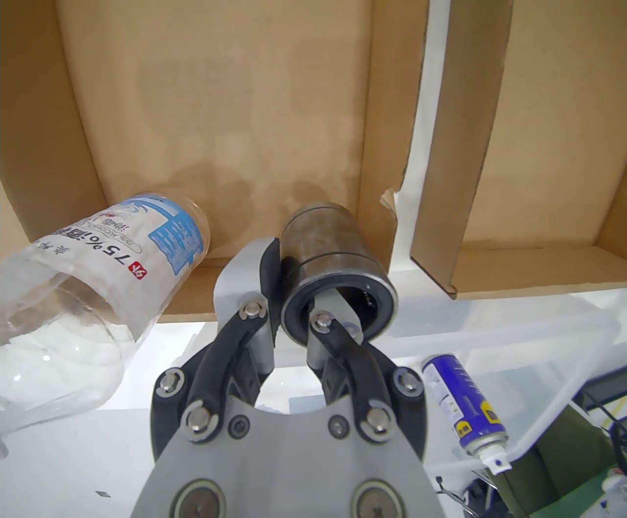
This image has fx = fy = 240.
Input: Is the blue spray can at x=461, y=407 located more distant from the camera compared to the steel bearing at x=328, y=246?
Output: Yep
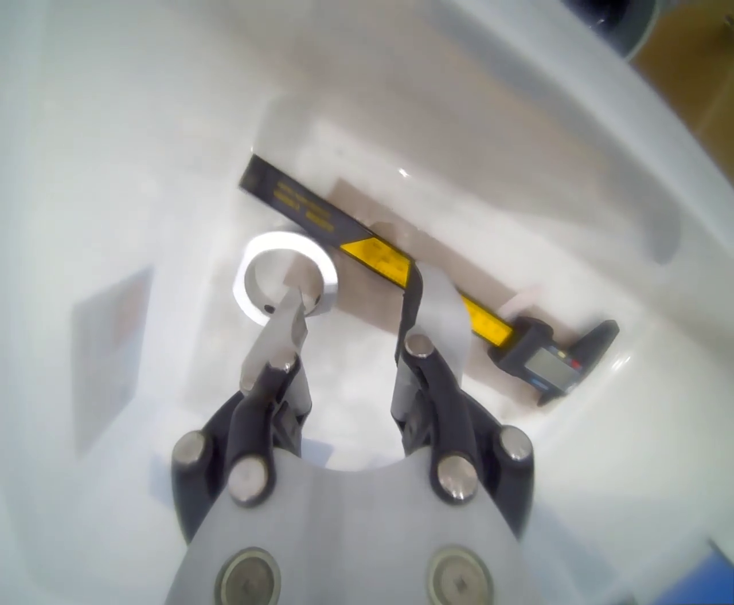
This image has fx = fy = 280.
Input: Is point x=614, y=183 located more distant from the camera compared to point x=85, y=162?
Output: Yep
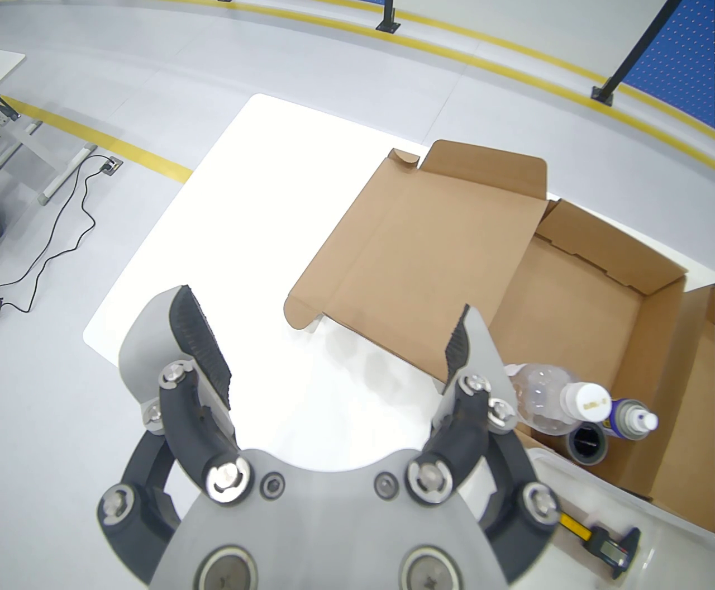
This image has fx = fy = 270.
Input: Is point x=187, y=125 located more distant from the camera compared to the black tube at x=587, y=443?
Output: Yep
